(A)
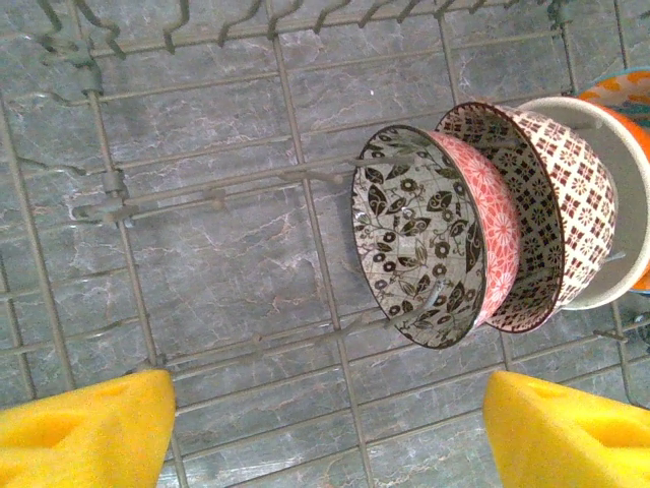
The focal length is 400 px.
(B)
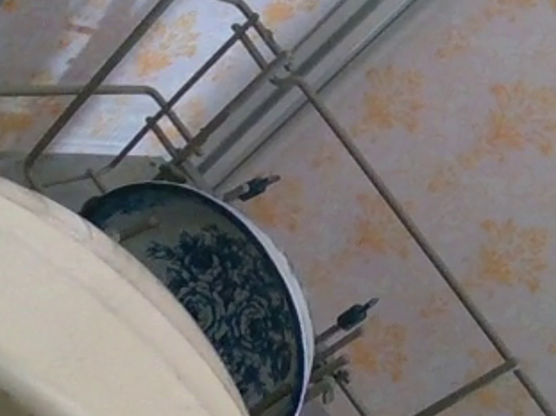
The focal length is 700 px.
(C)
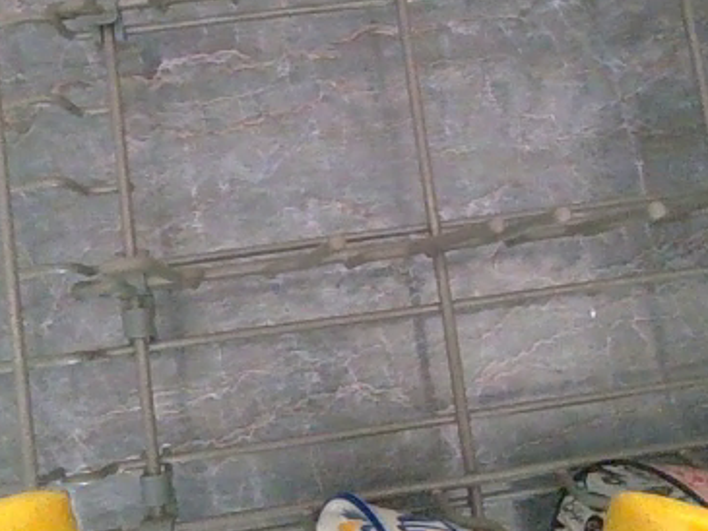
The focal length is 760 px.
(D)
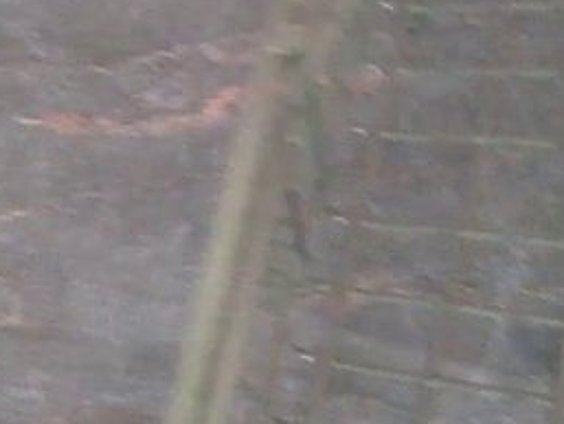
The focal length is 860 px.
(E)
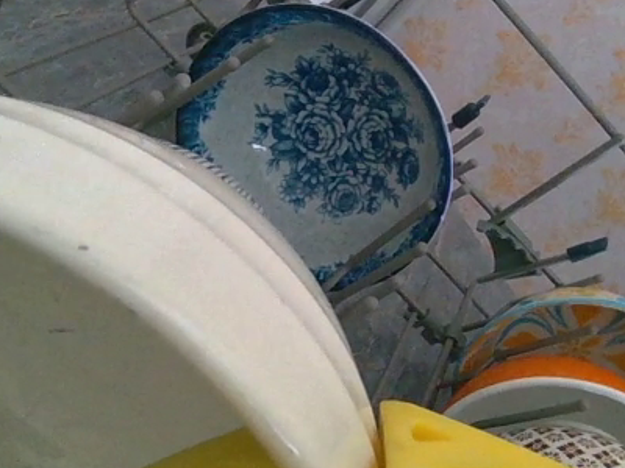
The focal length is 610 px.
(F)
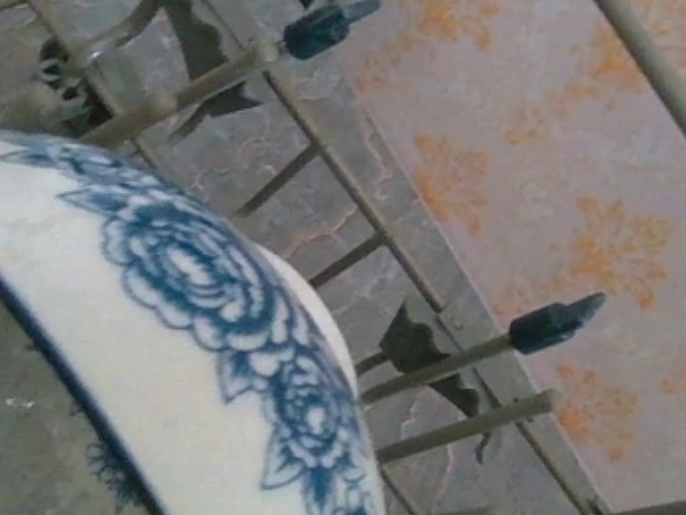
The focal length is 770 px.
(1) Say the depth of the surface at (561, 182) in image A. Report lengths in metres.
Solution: 0.152 metres
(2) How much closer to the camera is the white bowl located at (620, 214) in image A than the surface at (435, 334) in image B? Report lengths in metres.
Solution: 0.332 metres
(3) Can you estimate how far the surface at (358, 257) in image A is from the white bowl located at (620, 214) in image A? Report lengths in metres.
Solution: 0.146 metres
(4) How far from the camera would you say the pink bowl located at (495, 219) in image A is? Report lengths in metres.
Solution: 0.163 metres
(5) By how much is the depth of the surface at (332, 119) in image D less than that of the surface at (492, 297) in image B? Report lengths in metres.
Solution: 0.087 metres
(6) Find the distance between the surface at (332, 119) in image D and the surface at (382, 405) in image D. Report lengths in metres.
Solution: 0.133 metres
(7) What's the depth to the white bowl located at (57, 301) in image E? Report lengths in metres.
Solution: 0.106 metres
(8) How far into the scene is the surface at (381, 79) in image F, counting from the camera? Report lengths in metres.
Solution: 0.411 metres
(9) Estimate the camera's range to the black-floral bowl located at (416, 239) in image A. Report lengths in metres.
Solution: 0.261 metres
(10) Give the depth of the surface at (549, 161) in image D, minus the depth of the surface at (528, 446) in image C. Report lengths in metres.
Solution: 0.089 metres
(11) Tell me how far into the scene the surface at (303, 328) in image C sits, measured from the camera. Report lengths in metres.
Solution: 0.286 metres
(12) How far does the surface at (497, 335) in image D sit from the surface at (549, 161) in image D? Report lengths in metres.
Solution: 0.081 metres
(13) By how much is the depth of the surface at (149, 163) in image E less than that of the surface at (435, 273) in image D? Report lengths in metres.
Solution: 0.308 metres
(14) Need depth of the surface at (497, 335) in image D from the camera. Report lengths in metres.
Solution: 0.367 metres
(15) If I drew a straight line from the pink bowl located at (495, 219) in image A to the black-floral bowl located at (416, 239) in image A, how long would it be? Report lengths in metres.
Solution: 0.099 metres
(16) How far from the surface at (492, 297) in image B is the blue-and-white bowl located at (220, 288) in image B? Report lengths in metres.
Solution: 0.291 metres
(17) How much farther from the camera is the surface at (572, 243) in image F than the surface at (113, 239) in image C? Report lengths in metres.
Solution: 0.069 metres
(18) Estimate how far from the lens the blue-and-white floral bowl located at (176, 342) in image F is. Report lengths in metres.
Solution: 0.077 metres
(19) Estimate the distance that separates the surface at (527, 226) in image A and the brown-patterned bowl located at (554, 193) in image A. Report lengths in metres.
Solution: 0.031 metres
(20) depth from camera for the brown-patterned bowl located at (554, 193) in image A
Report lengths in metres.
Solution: 0.149 metres
